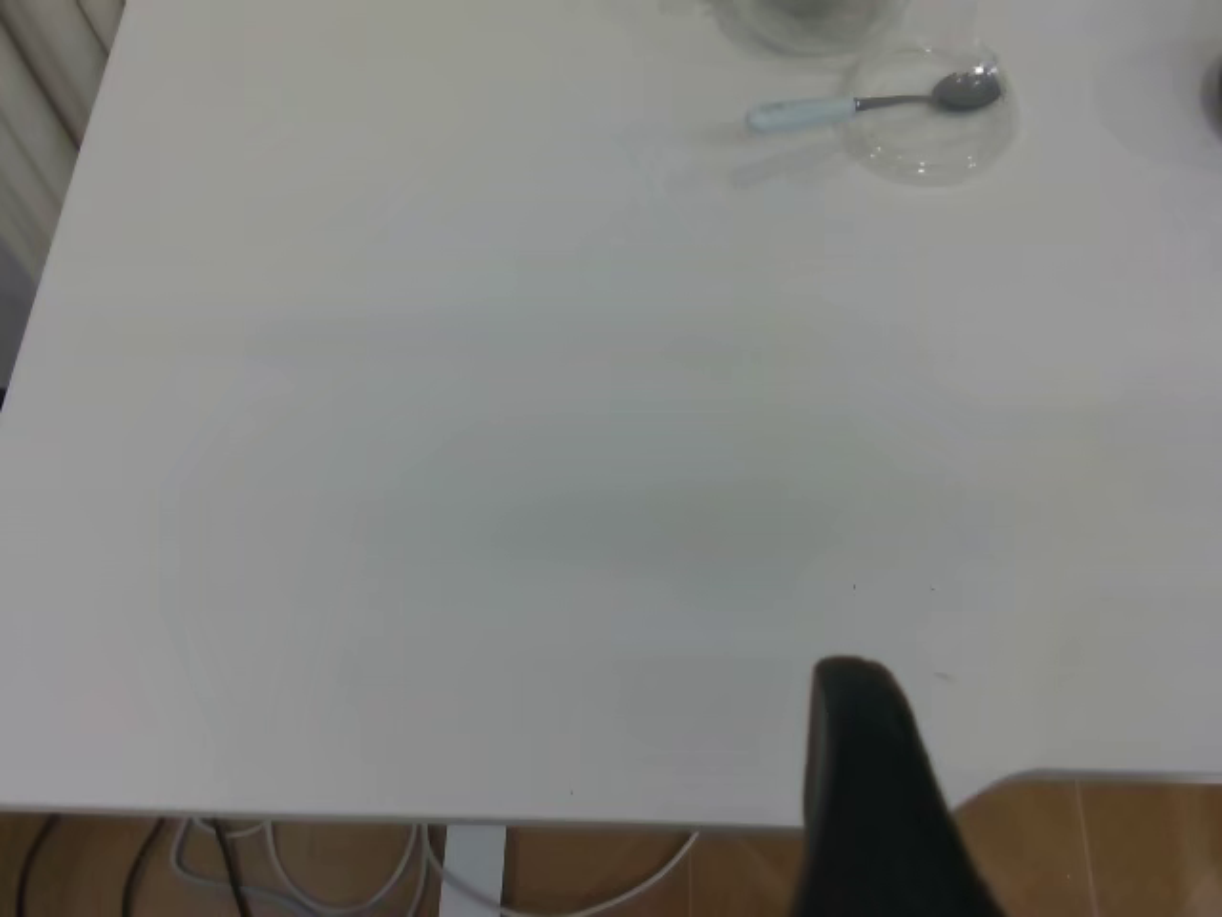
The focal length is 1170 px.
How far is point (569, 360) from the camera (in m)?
0.530
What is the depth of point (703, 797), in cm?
44.3
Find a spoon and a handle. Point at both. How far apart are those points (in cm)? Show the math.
Spoon: pixel (969, 90), depth ≈ 58.4 cm
Handle: pixel (804, 113), depth ≈ 58.0 cm
Offset across the image ≈ 8.2 cm
Depth offset = 58.4 − 58.0 = 0.4 cm
Distance = √(offset across the image² + depth offset²) = √(8.2² + 0.4²) = 8.2 cm
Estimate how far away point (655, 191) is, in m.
0.568
